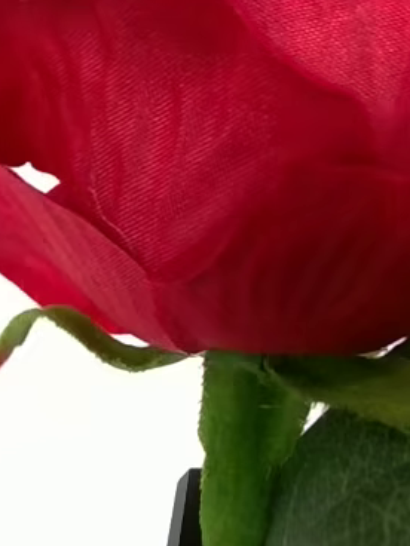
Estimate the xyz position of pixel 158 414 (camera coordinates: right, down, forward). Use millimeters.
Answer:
(-16, 49, 214)

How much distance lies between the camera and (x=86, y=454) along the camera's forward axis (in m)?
0.21

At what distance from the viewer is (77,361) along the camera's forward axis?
208mm

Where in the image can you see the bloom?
(259, 150)

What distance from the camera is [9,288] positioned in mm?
201

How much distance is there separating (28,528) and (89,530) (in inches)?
0.79

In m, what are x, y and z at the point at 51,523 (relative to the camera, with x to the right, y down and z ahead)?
(-0.052, 0.084, 0.215)

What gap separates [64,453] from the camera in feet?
0.69

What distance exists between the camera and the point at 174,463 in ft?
0.71

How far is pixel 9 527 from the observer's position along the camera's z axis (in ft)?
0.70

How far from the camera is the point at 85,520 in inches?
8.51

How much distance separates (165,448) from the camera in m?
0.22
